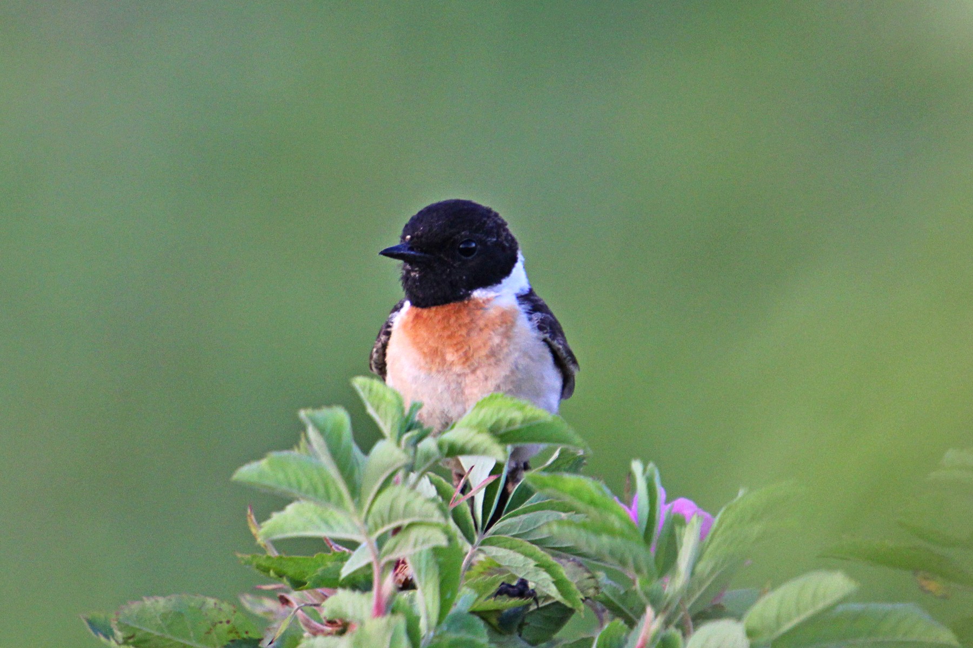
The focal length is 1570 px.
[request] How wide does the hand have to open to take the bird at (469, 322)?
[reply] 4.4 cm
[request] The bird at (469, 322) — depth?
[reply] 38.3 cm
